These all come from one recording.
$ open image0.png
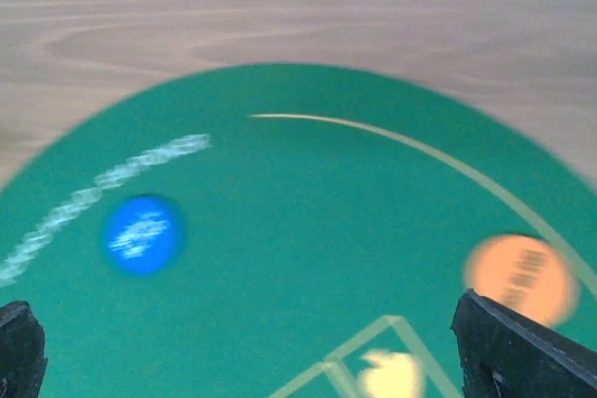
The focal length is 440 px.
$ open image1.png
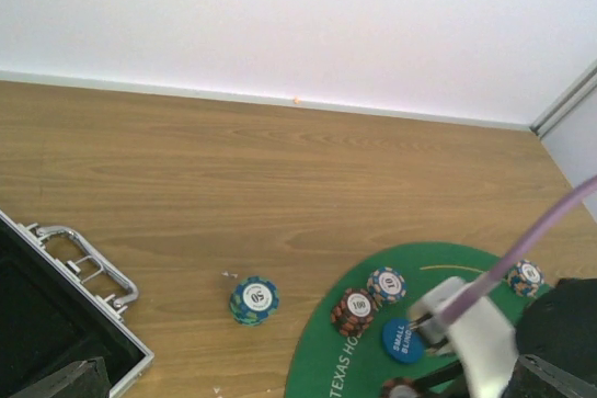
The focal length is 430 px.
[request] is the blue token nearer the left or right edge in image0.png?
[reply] Left.
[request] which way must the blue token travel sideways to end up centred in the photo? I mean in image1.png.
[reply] Left.
